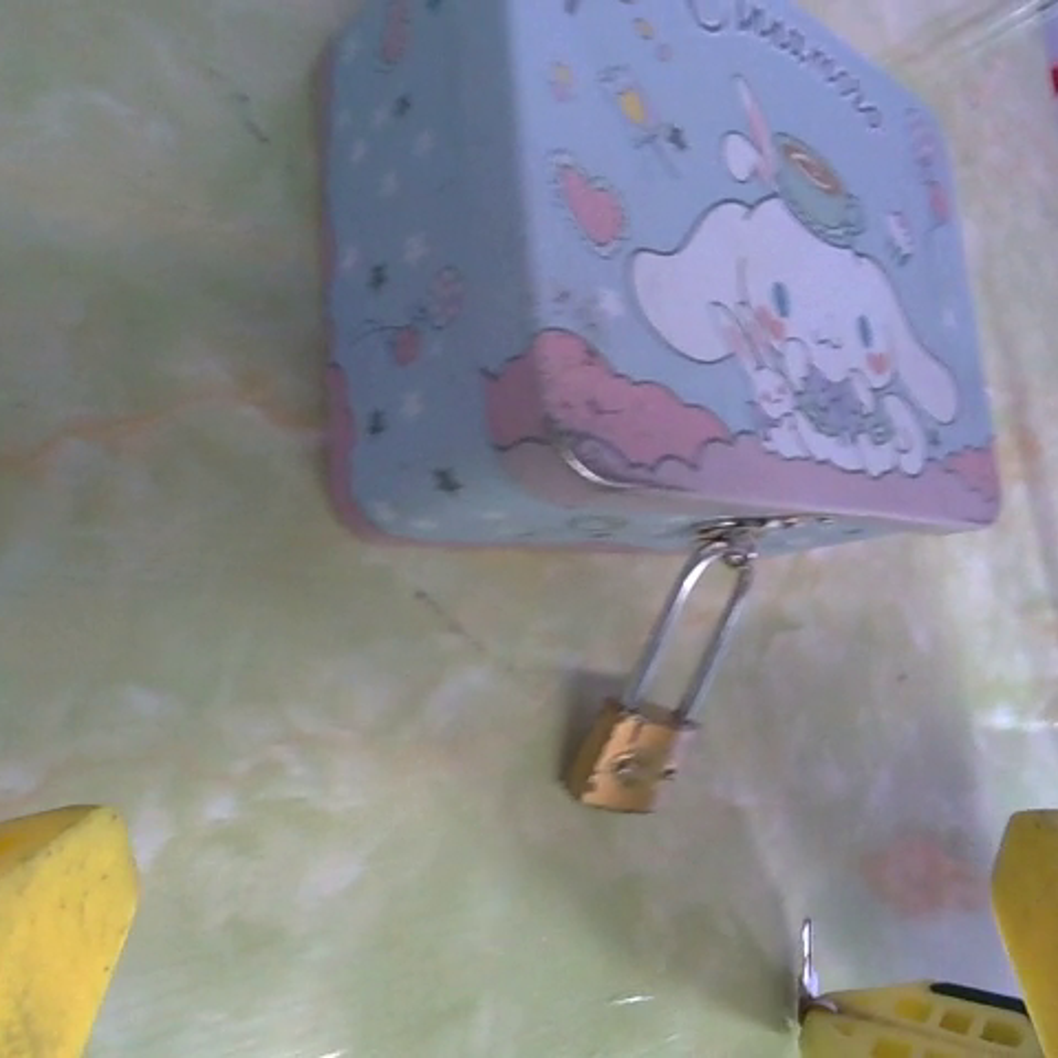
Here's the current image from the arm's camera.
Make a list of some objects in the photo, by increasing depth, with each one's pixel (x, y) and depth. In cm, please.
blue tin box: [620, 274]; 15.1 cm
brass padlock: [633, 746]; 21.1 cm

